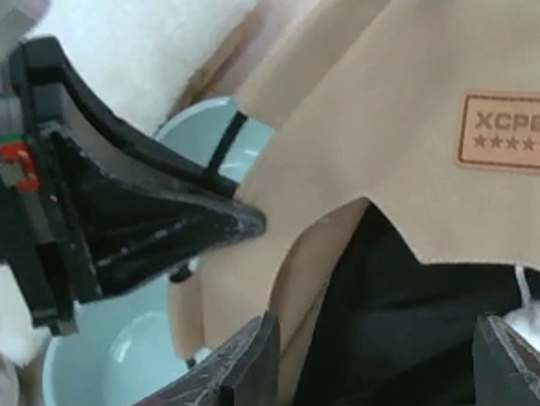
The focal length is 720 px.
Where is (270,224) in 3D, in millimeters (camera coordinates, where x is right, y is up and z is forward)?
(1, -10, 343)

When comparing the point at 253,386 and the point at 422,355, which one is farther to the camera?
the point at 422,355

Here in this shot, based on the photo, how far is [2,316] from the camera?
568 millimetres

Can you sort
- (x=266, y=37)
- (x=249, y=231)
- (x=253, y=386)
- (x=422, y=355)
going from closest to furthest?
(x=253, y=386), (x=249, y=231), (x=422, y=355), (x=266, y=37)

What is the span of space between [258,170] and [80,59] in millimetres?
314

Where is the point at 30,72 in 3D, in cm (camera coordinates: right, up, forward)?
(-8.5, 4.7, 28.1)

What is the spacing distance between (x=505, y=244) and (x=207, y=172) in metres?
0.14

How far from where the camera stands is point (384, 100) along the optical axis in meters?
0.29

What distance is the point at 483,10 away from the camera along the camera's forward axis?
0.887 feet

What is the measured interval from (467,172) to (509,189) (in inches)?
0.72

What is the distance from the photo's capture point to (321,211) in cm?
32.2

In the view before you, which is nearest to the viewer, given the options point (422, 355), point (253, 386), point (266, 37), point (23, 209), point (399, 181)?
point (253, 386)

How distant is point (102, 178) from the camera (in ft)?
0.94

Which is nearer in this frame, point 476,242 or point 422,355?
point 476,242

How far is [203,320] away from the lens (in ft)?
1.29

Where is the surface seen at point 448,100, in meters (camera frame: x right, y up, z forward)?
(0.071, 0.041, 0.283)

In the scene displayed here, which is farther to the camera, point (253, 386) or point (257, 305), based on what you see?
point (257, 305)

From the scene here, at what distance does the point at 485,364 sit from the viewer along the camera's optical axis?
0.407 ft

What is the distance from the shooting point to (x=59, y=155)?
0.27 m

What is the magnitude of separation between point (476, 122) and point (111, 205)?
14.8 centimetres

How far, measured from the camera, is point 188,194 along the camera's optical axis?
12.54 inches

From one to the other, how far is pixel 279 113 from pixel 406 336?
207 mm
